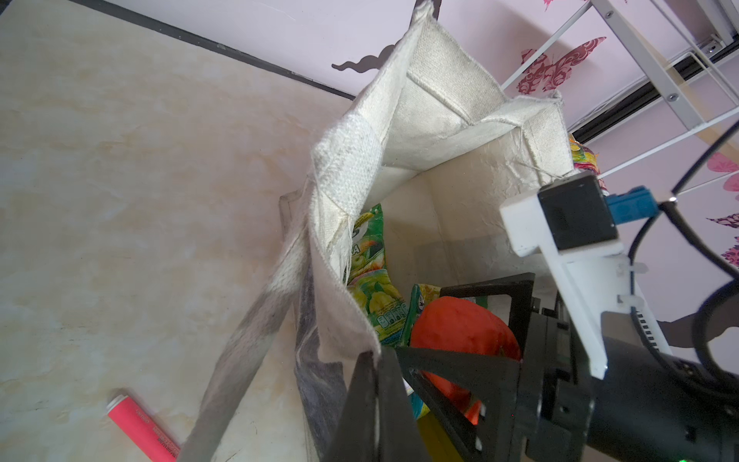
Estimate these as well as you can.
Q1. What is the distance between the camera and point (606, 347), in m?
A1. 0.142 metres

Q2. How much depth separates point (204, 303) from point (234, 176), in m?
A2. 0.073 metres

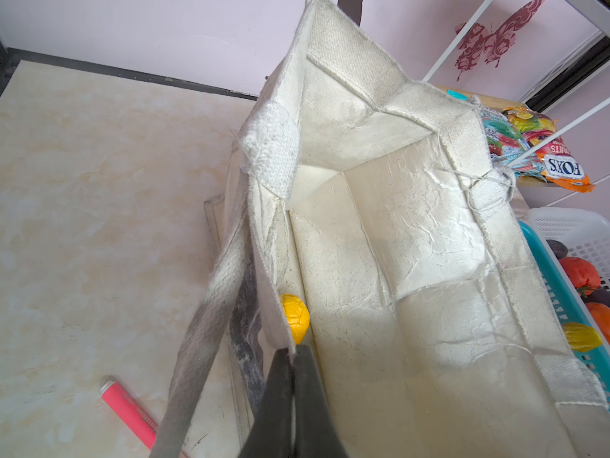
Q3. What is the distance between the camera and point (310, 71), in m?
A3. 0.157 metres

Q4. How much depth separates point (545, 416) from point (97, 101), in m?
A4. 0.199 metres

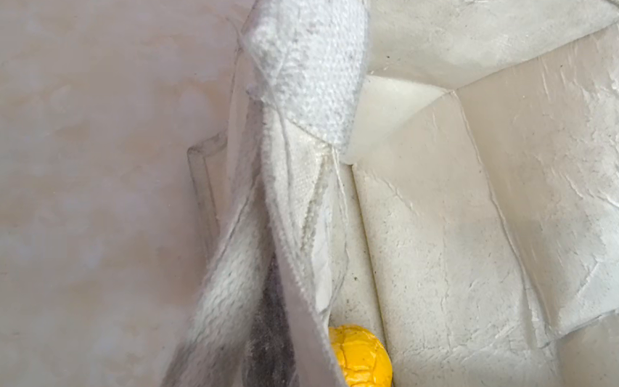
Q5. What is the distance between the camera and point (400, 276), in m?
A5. 0.362 metres

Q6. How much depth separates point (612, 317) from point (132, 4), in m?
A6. 0.192 metres

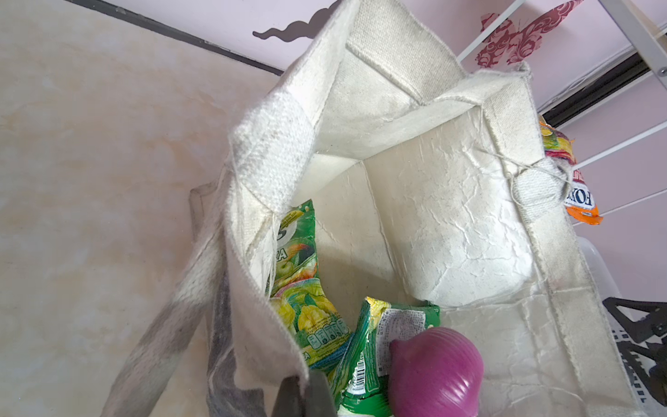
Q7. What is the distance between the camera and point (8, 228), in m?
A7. 0.252 metres

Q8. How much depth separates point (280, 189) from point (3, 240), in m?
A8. 0.131 metres

